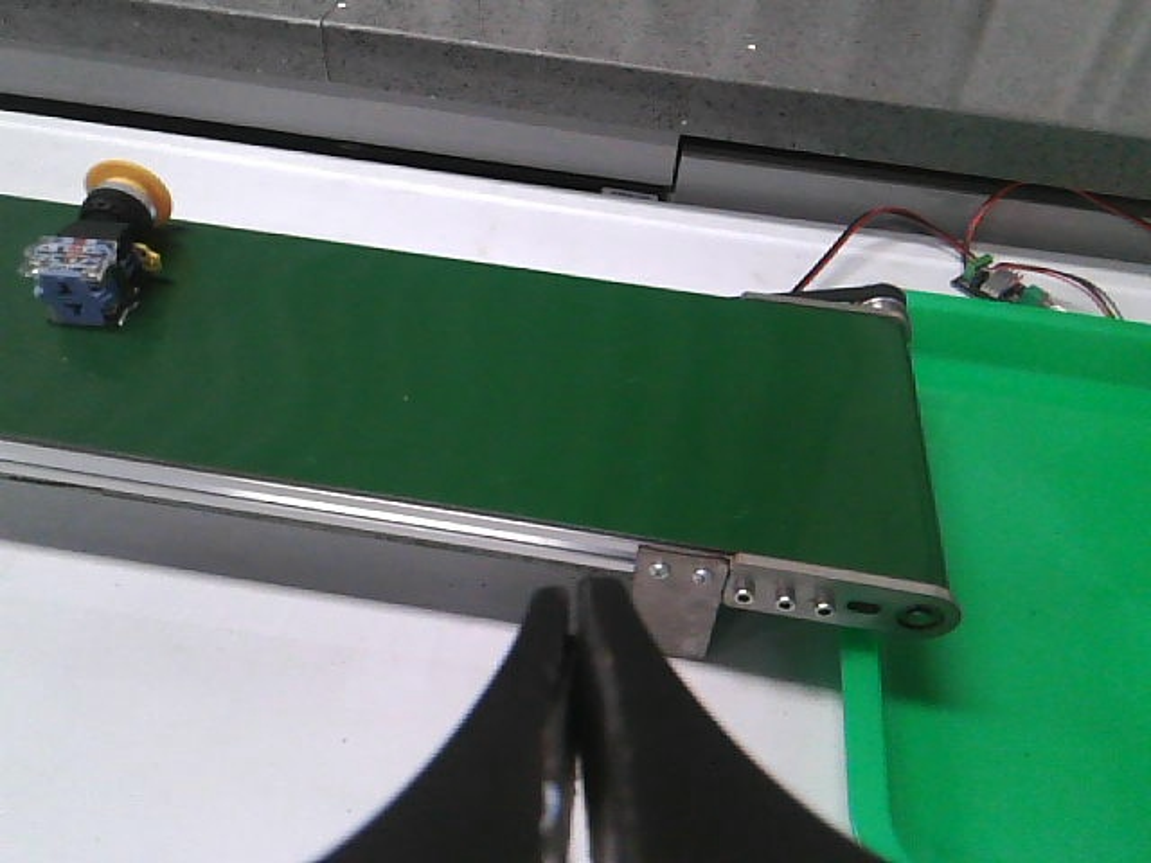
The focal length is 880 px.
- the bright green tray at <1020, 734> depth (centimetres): 34.0
